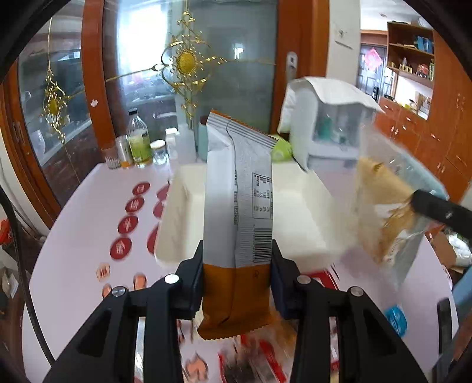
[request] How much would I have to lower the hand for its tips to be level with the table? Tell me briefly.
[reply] To bring its tips level with the table, the hand must descend 7.2 in.
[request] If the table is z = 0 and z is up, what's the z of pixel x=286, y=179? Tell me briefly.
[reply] Pixel x=286, y=179 is 1.7 in above the table.
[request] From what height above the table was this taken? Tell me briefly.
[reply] The lens's height over the table is 11.6 in.
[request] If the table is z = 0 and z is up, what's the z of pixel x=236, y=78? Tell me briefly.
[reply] Pixel x=236, y=78 is 10.2 in above the table.
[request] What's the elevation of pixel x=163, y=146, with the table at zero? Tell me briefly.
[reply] Relative to the table, the height of pixel x=163, y=146 is 2.1 in.
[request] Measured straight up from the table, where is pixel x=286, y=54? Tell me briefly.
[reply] Relative to the table, the height of pixel x=286, y=54 is 14.4 in.
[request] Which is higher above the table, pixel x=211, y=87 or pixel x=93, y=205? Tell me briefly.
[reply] Of pixel x=211, y=87 and pixel x=93, y=205, pixel x=211, y=87 is higher.
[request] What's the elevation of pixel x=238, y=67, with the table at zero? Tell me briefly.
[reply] Pixel x=238, y=67 is 11.8 in above the table.
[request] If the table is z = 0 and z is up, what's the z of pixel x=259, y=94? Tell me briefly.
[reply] Pixel x=259, y=94 is 7.9 in above the table.
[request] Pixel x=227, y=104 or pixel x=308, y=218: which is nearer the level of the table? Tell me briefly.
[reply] The one that's lower is pixel x=308, y=218.
